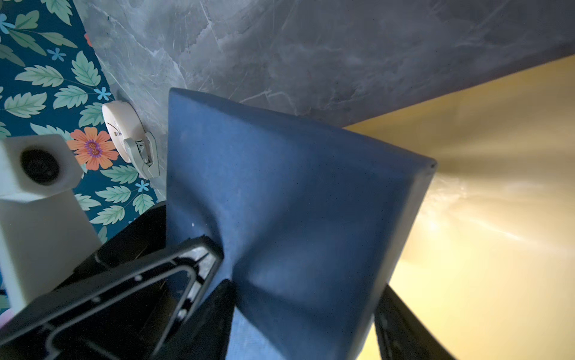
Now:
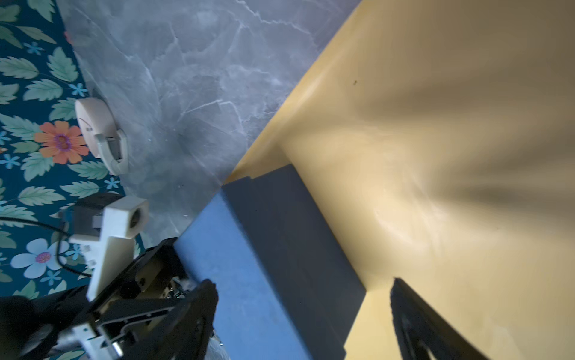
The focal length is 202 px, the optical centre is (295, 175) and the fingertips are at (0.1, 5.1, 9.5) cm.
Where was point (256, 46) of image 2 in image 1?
[324, 16]
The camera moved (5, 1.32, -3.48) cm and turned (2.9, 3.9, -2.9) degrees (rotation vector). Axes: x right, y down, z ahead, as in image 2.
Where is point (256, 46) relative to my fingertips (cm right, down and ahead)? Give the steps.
Match in image 1: (324, 16)
Lens distortion: small
Without the rotation = (324, 16) rotated by (-2.9, -3.9, 2.9) degrees = (317, 34)
Parallax in x = 317 - 256 = 61 px
Pixels from centre = 317 - 295 = 22 px
Depth = (focal length * move right - pixels from centre * move ahead) / parallax = (202 * 5 - 22 * (-3.48)) / 61 = (1010 - (-76.56)) / 61 = 1086.56 / 61 = 17.8 cm
Right of the camera ≈ -3.5 cm
Down from the camera ≈ -10.6 cm
From the fingertips = (right, down, depth) - fingertips = (-3.5, -10.6, 17.8) - (0.1, 5.1, 9.5) = (-3.6, -15.7, 8.3) cm
Would closing now pinch that exact spot? no
